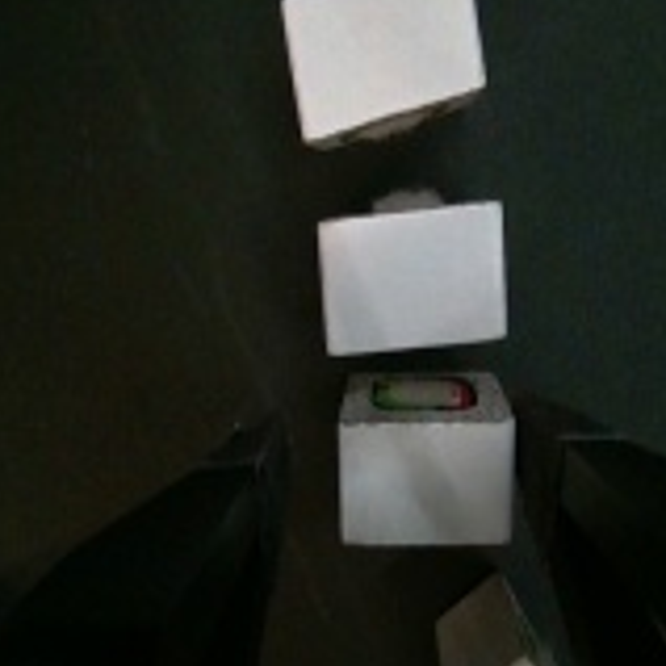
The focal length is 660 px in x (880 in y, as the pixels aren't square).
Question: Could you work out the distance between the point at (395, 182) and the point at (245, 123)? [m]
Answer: 0.039 m

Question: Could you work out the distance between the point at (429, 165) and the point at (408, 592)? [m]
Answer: 0.084 m

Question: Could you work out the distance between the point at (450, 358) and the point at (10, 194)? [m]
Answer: 0.118 m

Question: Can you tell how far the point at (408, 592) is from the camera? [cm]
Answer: 17.3 cm

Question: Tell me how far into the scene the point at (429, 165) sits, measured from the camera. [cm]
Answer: 16.4 cm

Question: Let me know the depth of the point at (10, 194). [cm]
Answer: 17.4 cm

